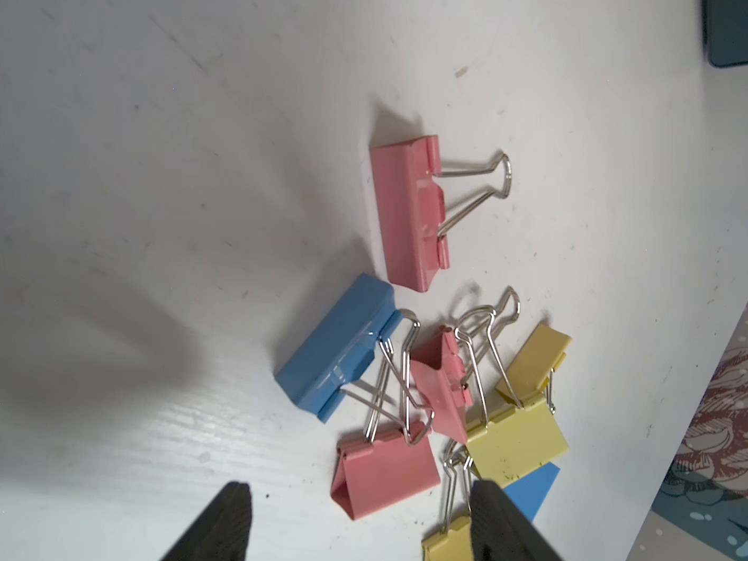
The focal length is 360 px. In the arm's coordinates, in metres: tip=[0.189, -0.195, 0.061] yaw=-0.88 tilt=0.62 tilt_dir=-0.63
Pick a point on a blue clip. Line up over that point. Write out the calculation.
Blue clip: at (339, 349)
Going straight down, the gripper lands at: (283, 395)
Error right in the image ≈ 0.016 m
Error up in the image ≈ 0.021 m
Image right, in the arm's axes = (cos(yaw), sin(yaw)) = (cos(-0.88), sin(-0.88)) = (0.637, -0.771)
Image up, in the arm's axes = (-sin(yaw), cos(yaw)) = (0.771, 0.637)
Move = error right × image right + error up × image up = 0.016 × (0.637, -0.771) + 0.021 × (0.771, 0.637) = (0.026, 0.001) m
New position = tip + move = (0.189, -0.195) + (0.026, 0.001) = (0.215, -0.194) m
Length of the move = √(0.026² + 0.001²) = 0.026 m
Lined up already (within 0.02 m)? 0.026 ≥ 0.02, so no
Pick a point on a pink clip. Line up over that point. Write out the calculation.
Pink clip: at (385, 477)
Going straight down, the gripper lands at: (283, 395)
Error right in the image ≈ 0.038 m
Error up in the image ≈ -0.046 m
Image right, in the arm's axes = (cos(yaw), sin(yaw)) = (cos(-0.88), sin(-0.88)) = (0.637, -0.771)
Image up, in the arm's axes = (-sin(yaw), cos(yaw)) = (0.771, 0.637)
Move = error right × image right + error up × image up = 0.038 × (0.637, -0.771) + (-0.046) × (0.771, 0.637) = (-0.011, -0.059) m
New position = tip + move = (0.189, -0.195) + (-0.011, -0.059) = (0.178, -0.254) m
Length of the move = √((-0.011)² + (-0.059)²) = 0.060 m
Lined up already (within 0.02 m)? 0.060 ≥ 0.02, so no
